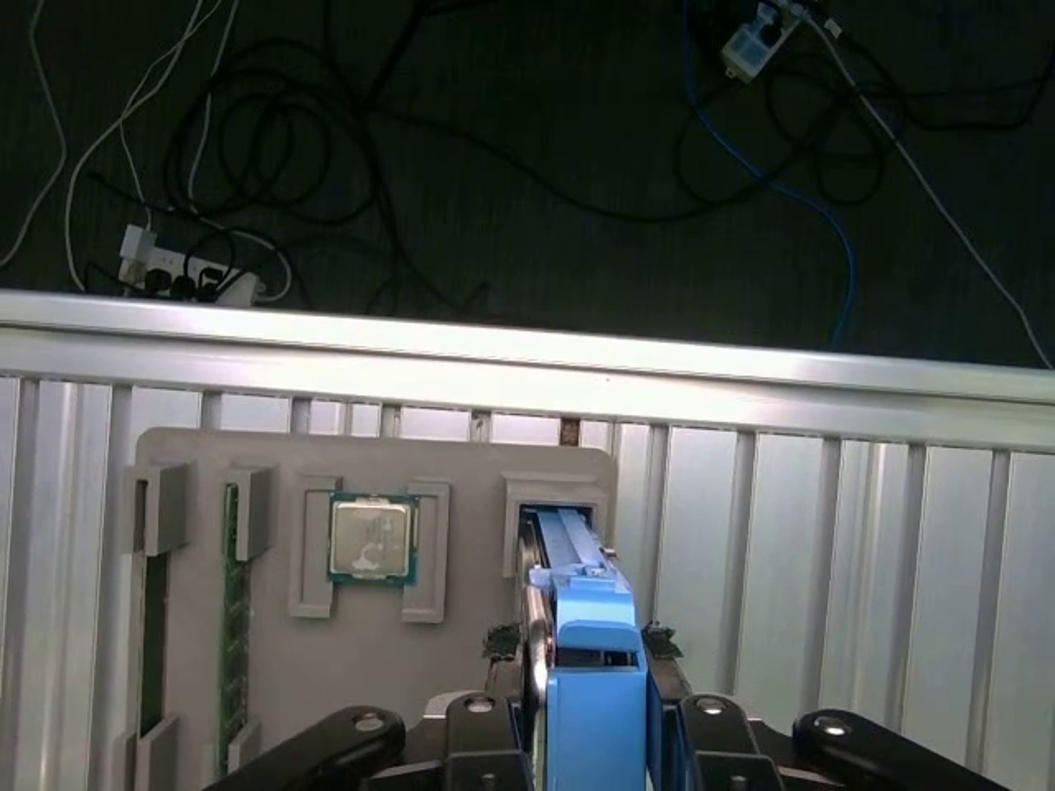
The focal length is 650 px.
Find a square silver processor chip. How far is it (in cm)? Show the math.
Location: (371, 528)
Edge pixels: (329, 537), (410, 540)
Size in the image = √((410 - 329)² + (540 - 537)²) = 81 px
Actual size ≈ 3.4 cm
Distance from the camera = focal length × actual size / size in the image = 650 × 3.4 / 81 = 27.3 cm
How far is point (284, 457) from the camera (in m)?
0.278
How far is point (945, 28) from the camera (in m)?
1.119
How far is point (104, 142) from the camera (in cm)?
110.2
